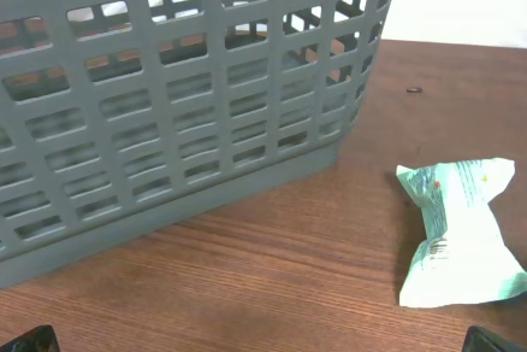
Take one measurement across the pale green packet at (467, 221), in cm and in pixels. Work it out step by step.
Actual size: about 9.9 cm
Edge pixels: (463, 160), (474, 303)
Apparent size = sqrt((474 - 463)^2 + (303 - 160)^2) = 143 px
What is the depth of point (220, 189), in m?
0.307
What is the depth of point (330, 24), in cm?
23.9
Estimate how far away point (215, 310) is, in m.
0.256
